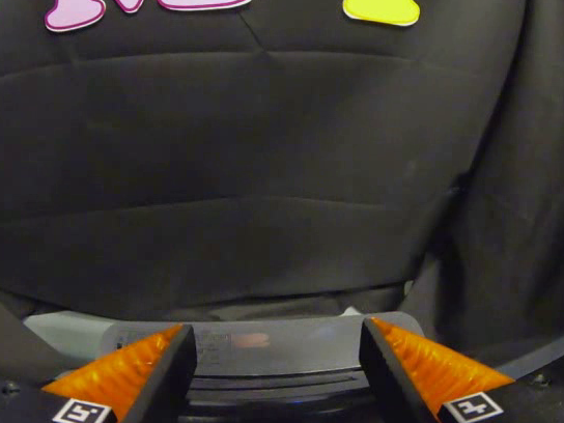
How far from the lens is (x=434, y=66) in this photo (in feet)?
1.887

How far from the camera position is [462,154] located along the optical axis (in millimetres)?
744

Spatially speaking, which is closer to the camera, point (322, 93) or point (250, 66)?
point (250, 66)

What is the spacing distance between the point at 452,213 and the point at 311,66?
61.5 centimetres

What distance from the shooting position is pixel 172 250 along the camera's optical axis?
774 millimetres

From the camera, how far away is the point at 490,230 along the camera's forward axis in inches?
29.67

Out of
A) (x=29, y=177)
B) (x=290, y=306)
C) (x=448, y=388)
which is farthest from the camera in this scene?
(x=290, y=306)

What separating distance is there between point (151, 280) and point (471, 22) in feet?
3.366

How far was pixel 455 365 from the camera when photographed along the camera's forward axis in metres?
0.099

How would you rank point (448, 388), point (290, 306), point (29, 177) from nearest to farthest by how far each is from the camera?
point (448, 388), point (29, 177), point (290, 306)

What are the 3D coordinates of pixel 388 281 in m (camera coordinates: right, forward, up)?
(0.346, 1.052, -0.264)

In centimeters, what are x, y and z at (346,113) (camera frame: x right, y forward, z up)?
(12.5, 62.0, 21.5)

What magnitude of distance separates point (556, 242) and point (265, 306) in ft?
2.798

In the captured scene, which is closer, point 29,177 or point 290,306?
point 29,177

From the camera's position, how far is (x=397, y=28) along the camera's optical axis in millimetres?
512

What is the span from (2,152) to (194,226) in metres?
0.466

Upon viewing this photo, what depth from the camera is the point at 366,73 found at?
56.8 cm

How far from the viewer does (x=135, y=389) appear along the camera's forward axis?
0.295ft

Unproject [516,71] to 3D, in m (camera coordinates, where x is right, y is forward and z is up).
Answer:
(0.542, 0.577, 0.362)

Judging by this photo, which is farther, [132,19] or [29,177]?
[29,177]

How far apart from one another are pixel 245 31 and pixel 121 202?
453mm

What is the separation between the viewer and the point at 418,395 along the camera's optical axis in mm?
86

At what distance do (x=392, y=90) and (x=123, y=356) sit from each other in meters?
0.655
